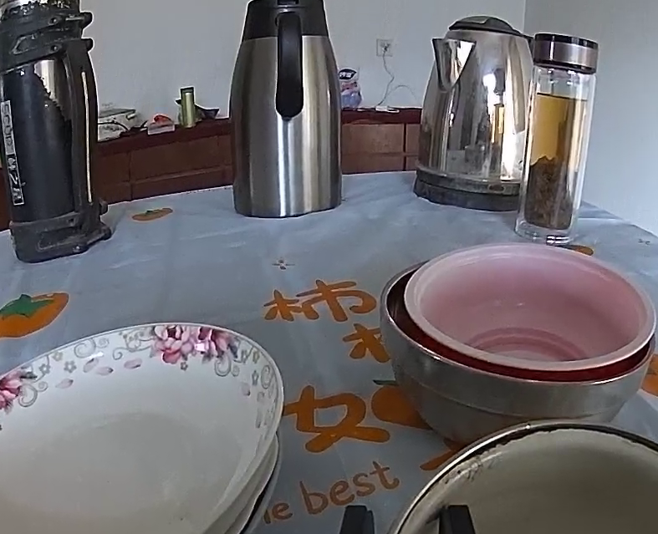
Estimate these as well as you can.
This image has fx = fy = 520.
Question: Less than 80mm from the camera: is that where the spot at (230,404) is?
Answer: no

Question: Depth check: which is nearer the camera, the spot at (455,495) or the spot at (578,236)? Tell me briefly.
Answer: It's the spot at (455,495).

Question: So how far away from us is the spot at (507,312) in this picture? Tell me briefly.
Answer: Looks like 269mm.

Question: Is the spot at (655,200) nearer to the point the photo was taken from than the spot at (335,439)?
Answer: no

